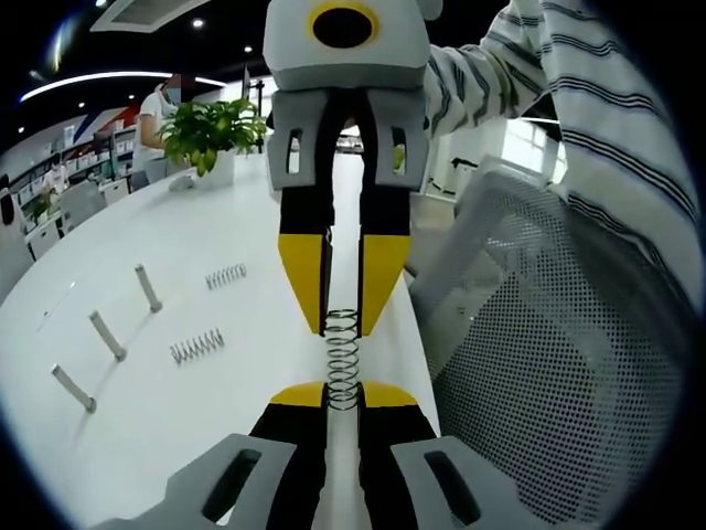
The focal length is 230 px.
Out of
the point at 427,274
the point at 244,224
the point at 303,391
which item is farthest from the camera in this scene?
the point at 244,224

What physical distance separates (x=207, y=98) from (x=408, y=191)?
6.42 m

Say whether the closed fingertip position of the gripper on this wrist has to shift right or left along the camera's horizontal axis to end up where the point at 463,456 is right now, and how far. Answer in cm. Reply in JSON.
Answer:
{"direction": "right", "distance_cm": 3.0}

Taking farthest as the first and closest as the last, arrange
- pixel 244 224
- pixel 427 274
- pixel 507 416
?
1. pixel 244 224
2. pixel 427 274
3. pixel 507 416

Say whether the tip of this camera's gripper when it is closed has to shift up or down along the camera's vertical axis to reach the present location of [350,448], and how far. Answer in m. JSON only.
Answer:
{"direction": "down", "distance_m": 0.055}

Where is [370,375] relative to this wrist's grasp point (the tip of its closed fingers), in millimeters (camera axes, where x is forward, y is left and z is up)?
(56, -15, -22)

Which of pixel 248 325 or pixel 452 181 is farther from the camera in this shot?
pixel 452 181

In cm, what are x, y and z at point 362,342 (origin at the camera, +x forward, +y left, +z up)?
(20.0, -1.4, -6.1)

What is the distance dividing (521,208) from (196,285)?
366 millimetres

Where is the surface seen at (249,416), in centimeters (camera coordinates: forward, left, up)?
(13.2, 6.8, -10.1)

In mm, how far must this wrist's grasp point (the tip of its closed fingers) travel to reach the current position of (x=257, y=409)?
81

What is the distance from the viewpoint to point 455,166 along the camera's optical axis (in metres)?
3.23

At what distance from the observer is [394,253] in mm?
98

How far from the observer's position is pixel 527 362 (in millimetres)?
125

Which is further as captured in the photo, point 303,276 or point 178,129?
point 178,129

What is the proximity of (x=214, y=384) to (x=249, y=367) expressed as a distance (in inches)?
1.35

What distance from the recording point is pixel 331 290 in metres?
0.26

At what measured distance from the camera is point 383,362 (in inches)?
7.22

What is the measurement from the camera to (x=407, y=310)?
0.24 m

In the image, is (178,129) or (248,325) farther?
(178,129)

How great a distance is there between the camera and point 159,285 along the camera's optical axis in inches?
9.27

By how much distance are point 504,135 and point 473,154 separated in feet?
2.67

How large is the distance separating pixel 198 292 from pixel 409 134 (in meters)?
0.27

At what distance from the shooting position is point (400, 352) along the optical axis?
0.630ft

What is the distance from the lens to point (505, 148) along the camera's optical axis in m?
3.07

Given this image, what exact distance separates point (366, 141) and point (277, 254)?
0.796ft

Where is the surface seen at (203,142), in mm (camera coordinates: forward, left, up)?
(517, 427, 391)
